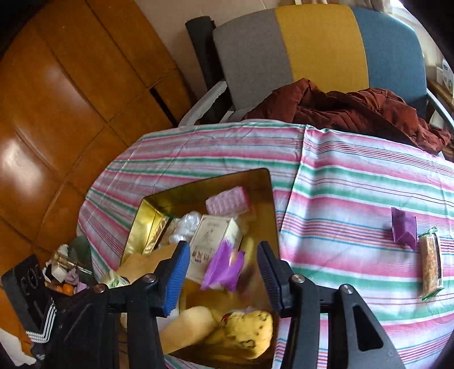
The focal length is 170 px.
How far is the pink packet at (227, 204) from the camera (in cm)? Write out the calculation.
Physical size ~ 7.2 cm
Edges: (207, 212), (248, 197)
Apparent size = sqrt((248 - 207)**2 + (212 - 197)**2) = 44 px
Distance = focal length * physical size / apparent size = 170 * 7.2 / 44 = 27.8 cm
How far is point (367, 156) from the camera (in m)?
0.247
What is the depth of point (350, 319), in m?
0.044
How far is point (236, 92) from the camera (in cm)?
85.1
